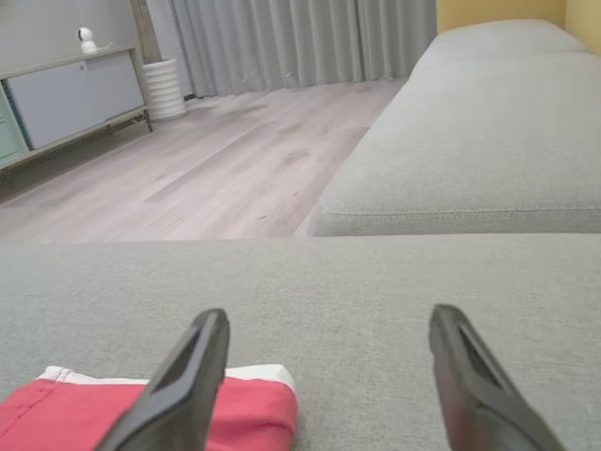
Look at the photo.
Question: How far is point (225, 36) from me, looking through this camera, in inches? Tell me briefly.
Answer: Looking through the camera, point (225, 36) is about 156.6in away.

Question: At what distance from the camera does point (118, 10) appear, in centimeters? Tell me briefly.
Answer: In camera coordinates, point (118, 10) has a depth of 338.3cm.

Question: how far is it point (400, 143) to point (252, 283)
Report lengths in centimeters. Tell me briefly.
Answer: The segment joining point (400, 143) and point (252, 283) has a length of 47.0cm.

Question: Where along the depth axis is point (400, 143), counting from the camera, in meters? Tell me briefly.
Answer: From the lens, point (400, 143) is about 0.802m away.

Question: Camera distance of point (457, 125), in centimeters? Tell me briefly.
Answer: Point (457, 125) has a depth from the camera of 82.9cm.

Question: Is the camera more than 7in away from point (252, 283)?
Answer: Yes.

